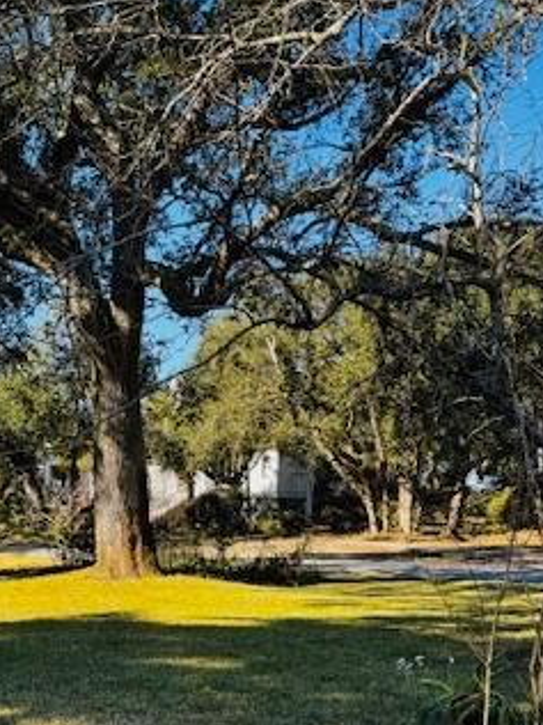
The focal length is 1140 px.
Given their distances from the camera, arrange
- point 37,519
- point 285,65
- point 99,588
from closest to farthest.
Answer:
point 285,65, point 99,588, point 37,519

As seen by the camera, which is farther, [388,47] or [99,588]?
[99,588]

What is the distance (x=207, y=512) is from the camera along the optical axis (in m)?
29.2

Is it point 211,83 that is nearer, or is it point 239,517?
point 211,83

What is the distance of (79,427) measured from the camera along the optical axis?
58.2 feet

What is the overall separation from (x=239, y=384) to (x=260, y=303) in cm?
1444

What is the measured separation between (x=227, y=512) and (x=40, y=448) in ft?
37.3

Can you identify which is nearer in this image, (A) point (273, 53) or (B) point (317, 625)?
(A) point (273, 53)

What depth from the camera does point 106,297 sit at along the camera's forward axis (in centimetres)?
1314

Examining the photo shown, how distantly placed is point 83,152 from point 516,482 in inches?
329

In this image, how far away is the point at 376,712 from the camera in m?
5.81

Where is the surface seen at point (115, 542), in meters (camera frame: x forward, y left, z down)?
(13.25, 1.83, 2.12)

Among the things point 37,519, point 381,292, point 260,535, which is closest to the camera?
point 381,292

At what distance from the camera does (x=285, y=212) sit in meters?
9.09

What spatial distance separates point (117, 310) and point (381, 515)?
18.6m

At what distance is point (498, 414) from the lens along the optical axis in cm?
445

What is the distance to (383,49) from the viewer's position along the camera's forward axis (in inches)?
280

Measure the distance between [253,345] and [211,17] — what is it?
16880 millimetres

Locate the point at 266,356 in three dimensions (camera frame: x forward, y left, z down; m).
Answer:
(25.87, 0.11, -0.11)

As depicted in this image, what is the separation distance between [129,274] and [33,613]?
12.4 feet

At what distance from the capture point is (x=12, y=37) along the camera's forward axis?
8.32 m

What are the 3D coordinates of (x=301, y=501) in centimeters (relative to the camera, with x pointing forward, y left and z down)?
(3612, -95, 440)

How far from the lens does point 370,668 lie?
7.29m
